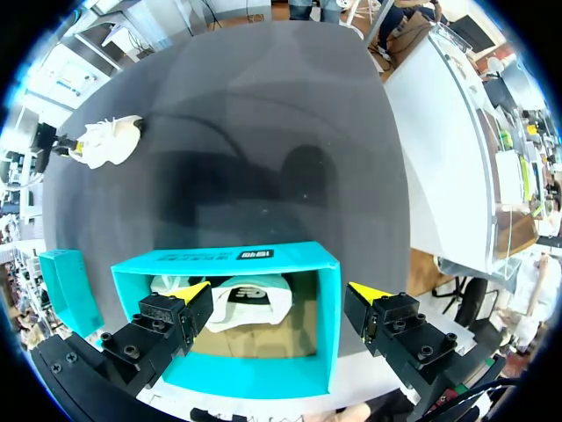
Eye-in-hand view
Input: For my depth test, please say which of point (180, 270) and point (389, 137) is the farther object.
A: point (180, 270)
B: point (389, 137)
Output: B
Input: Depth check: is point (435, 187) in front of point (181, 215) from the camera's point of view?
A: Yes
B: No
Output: B
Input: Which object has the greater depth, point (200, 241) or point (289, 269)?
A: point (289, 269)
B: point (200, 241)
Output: B
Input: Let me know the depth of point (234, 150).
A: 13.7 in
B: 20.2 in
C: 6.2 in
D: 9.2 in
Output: A
